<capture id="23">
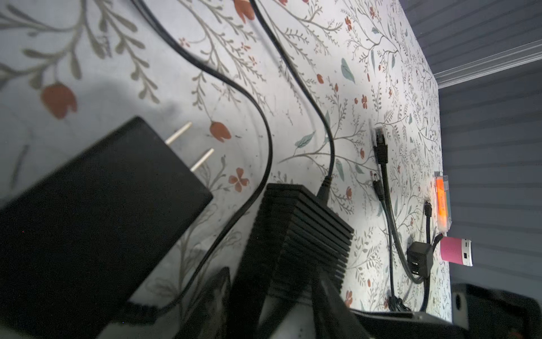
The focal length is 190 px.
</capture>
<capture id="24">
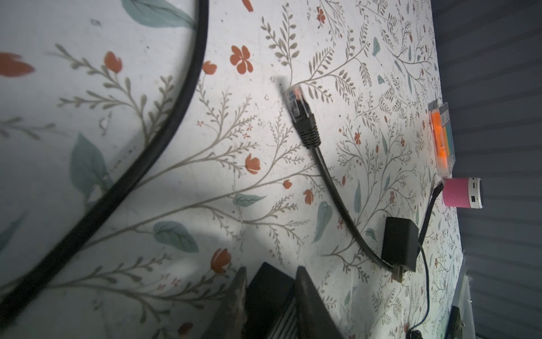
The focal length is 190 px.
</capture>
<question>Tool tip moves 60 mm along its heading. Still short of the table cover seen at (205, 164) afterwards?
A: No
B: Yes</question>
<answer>A</answer>
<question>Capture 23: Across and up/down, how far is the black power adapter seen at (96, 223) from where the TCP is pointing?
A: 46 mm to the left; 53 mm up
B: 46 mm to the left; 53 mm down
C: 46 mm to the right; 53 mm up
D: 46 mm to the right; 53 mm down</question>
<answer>A</answer>
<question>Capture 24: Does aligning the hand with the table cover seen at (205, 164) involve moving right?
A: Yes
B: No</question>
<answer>B</answer>
